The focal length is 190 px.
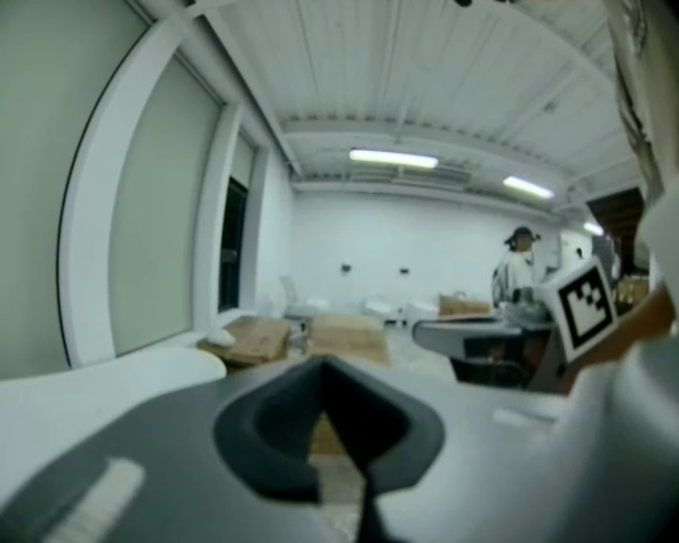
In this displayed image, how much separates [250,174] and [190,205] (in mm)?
1144

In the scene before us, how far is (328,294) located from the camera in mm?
3658

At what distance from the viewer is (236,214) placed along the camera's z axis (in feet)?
6.646

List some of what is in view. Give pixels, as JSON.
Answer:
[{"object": "person", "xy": [516, 272]}]

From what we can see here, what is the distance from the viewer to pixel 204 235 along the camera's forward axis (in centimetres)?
132.0

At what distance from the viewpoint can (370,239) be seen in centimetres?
362.5

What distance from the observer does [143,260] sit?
0.857 m

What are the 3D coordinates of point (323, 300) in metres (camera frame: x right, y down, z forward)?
(-0.268, 0.504, 3.239)

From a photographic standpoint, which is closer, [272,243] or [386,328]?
[272,243]

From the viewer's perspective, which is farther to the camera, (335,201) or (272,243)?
(335,201)

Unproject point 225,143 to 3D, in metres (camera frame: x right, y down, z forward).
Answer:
(-0.978, -1.114, 1.291)

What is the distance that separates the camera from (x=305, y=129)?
1971mm

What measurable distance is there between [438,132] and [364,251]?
7.518 ft

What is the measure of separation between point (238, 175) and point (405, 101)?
1.932m

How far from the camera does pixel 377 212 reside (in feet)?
11.838

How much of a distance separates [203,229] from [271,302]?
5.402 ft

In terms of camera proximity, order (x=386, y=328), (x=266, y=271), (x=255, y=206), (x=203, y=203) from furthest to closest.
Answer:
(x=386, y=328), (x=266, y=271), (x=255, y=206), (x=203, y=203)

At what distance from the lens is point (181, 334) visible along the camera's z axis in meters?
1.209
